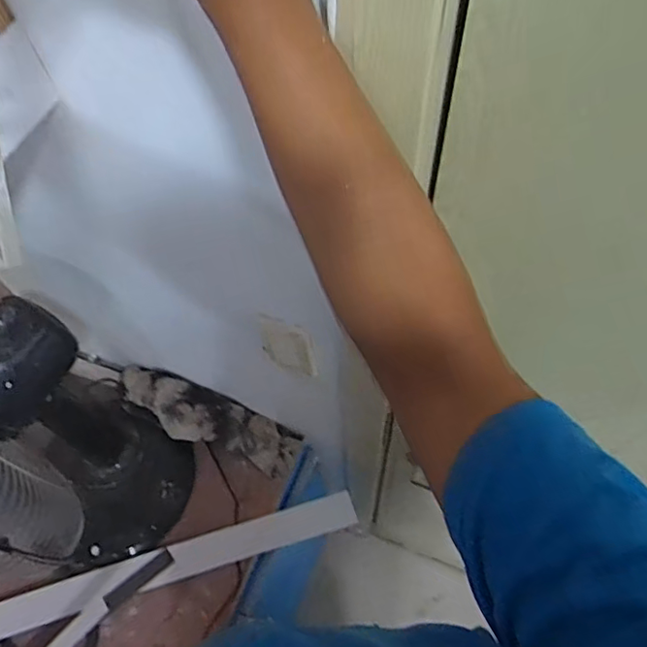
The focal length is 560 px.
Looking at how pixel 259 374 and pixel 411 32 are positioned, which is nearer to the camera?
pixel 411 32

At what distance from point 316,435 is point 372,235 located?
0.820 m

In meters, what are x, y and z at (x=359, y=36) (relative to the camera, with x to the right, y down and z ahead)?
(0.020, -0.157, 0.305)

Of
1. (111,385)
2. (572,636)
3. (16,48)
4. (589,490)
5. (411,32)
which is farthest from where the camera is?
(111,385)

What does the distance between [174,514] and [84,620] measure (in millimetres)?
208

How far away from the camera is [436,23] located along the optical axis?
287mm

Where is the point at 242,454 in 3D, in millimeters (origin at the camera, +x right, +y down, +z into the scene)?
(-151, 243, 1033)

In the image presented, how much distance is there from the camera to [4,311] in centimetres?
67.5

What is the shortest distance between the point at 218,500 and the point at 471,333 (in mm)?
797

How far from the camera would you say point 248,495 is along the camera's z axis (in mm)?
1004

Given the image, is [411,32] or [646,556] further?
[411,32]

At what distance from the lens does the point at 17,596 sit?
3.228 ft

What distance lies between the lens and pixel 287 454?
3.382 feet

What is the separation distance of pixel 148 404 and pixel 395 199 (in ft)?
2.843

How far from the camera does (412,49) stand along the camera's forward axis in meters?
0.303

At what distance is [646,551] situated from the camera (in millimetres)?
224

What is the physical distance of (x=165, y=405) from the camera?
3.375ft

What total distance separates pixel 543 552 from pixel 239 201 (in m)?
0.383

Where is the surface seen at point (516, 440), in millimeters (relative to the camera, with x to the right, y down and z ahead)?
(96, 59, 278)

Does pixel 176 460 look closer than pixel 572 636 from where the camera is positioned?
No

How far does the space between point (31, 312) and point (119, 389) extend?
0.438 metres

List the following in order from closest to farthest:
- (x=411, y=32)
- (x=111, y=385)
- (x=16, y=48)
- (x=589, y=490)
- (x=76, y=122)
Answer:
(x=589, y=490) < (x=411, y=32) < (x=16, y=48) < (x=76, y=122) < (x=111, y=385)

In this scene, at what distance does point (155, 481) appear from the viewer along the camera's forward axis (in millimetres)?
1008
